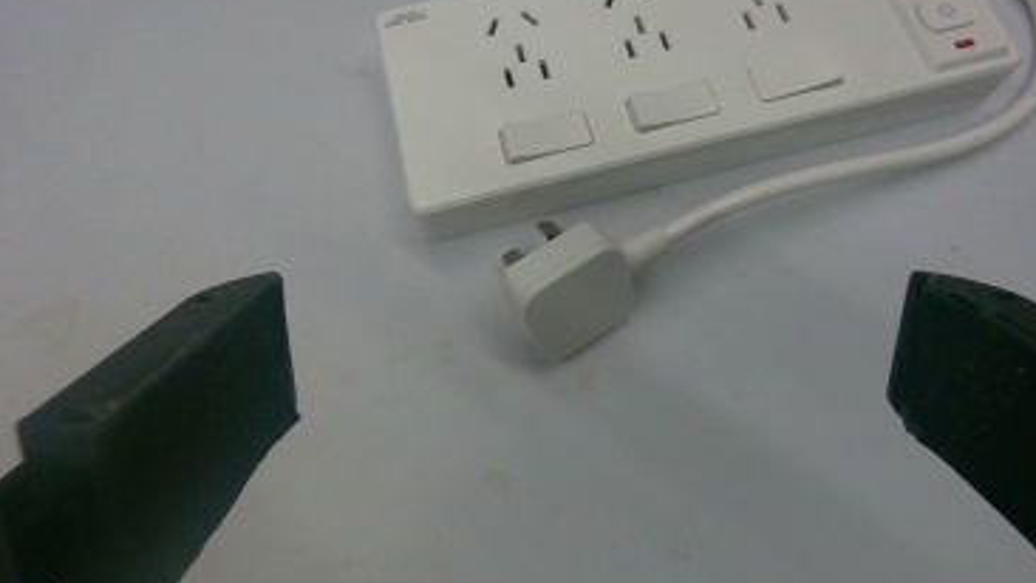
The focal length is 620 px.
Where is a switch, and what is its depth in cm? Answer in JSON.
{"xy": [663, 106], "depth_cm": 20.6}
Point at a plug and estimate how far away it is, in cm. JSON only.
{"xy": [567, 281], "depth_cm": 17.8}
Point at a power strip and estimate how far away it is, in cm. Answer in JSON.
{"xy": [604, 77], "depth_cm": 21.3}
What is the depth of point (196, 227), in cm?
23.0
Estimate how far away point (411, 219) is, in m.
0.226
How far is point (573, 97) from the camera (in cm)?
21.1
